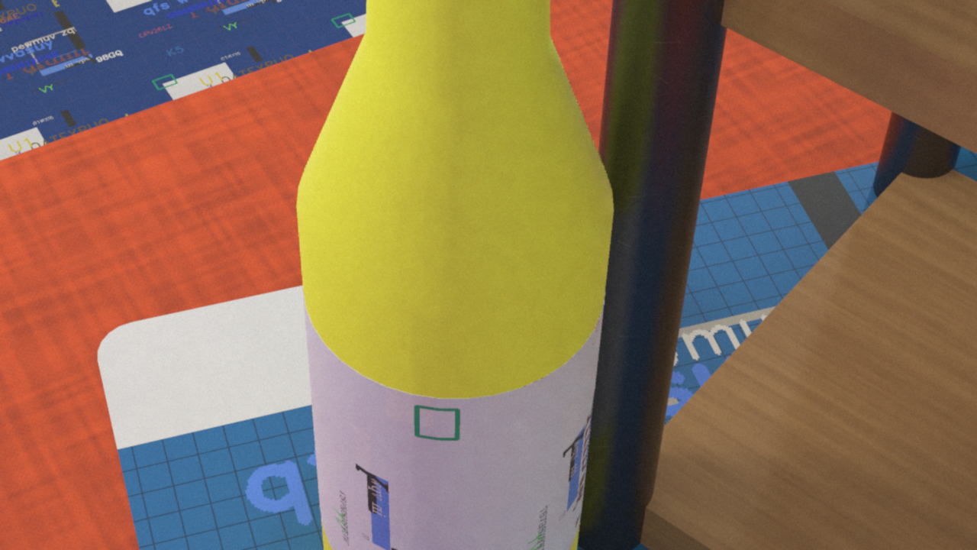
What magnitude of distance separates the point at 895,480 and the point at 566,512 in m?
0.105

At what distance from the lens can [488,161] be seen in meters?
0.305

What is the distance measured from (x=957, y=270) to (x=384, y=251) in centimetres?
23.4

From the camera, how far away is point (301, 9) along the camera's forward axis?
5.819 feet

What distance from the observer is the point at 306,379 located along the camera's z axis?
485 mm

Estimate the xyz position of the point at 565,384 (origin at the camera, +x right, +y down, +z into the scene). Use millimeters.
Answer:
(15, 21, 347)

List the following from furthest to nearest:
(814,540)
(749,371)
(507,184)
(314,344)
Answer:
(749,371)
(814,540)
(314,344)
(507,184)

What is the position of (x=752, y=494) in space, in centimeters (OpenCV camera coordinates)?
(6.6, 5.4, 44.4)

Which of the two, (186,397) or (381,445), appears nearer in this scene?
(381,445)

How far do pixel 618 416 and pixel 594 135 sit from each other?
164 mm

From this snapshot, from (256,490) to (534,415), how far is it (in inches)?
5.33

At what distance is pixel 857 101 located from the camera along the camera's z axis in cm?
56.6

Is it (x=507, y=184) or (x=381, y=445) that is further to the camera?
(x=381, y=445)

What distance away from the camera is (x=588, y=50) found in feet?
1.902

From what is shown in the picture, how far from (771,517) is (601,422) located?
5.8 cm

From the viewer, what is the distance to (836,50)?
312mm

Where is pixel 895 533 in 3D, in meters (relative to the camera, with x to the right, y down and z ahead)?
(0.100, 0.063, 0.437)

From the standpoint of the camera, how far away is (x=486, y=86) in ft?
0.976

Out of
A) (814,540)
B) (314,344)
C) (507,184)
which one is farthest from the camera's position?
(814,540)

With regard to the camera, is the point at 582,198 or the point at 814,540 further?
the point at 814,540

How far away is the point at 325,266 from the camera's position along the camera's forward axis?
1.068 feet

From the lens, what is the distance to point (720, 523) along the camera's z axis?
43.8cm

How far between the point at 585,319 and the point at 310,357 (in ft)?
0.193
